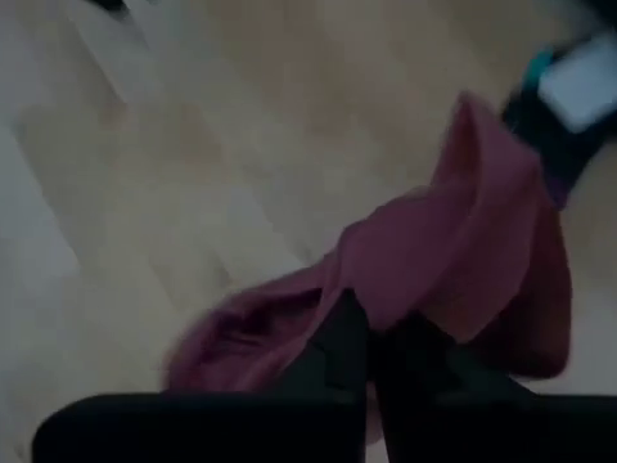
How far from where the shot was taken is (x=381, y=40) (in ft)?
0.947

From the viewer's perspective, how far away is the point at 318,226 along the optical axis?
0.886ft

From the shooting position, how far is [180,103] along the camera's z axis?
31.2 centimetres

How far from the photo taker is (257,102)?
299 mm

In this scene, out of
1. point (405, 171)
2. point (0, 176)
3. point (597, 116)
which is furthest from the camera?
point (0, 176)

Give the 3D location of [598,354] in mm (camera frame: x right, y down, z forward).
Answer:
(160, 68, 221)

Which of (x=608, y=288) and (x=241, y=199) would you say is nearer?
(x=608, y=288)

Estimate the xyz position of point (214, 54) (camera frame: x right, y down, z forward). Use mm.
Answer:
(-71, -133, 315)

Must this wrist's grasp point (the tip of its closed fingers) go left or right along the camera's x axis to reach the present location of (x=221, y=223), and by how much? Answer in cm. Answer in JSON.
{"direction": "left", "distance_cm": 7.4}

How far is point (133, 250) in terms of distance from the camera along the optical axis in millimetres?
295

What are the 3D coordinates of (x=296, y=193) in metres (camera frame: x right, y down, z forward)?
(-0.008, -0.025, 0.278)

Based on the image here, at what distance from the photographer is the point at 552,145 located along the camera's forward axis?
8.55 inches

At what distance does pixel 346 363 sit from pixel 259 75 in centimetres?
27.5

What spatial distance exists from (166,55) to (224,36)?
0.157 ft

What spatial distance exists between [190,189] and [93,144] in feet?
0.303

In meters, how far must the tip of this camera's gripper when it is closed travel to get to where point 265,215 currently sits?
0.179

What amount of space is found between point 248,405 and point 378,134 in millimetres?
257

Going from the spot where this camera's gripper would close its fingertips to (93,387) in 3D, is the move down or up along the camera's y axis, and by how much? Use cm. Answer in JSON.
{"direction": "down", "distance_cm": 8.5}

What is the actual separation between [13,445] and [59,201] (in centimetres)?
16.9

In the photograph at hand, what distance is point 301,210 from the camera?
0.275m

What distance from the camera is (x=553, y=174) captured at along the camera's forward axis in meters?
0.220

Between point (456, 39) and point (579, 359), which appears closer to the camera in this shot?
point (579, 359)

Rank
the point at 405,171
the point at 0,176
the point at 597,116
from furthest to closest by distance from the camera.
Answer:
the point at 0,176 → the point at 405,171 → the point at 597,116

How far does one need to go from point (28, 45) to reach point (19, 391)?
27.5cm

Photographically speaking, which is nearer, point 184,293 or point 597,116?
point 597,116

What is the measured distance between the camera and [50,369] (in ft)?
0.950

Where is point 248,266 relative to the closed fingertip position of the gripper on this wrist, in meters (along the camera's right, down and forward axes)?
(-0.054, 0.004, 0.166)
